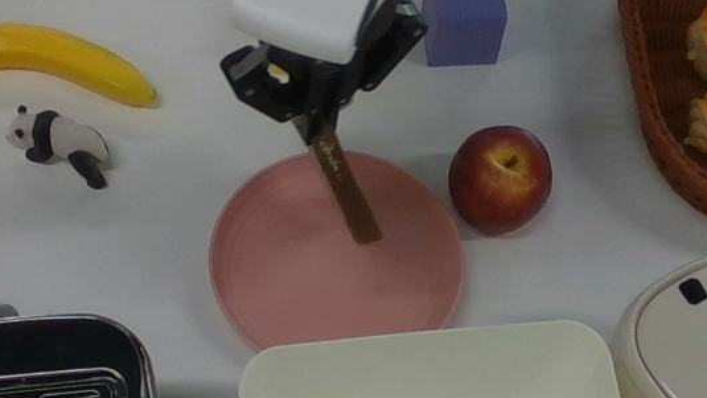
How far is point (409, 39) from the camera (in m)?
0.718
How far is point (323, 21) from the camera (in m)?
0.563
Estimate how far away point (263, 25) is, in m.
0.572
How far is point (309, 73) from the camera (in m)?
0.694
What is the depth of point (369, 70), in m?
0.737
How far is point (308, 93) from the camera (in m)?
0.713
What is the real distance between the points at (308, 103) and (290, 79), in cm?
2.0
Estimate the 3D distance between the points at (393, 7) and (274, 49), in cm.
7.3
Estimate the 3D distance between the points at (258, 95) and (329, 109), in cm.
7.1
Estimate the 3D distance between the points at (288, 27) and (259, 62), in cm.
12.0
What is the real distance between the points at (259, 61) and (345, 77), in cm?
6.0
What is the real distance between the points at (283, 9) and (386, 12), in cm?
10.0
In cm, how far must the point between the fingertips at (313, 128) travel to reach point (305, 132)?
1.5
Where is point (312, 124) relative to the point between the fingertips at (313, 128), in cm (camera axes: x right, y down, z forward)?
-0.1, 0.2, -2.7
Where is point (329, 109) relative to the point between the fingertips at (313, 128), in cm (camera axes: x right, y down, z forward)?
1.0, -0.8, -3.1
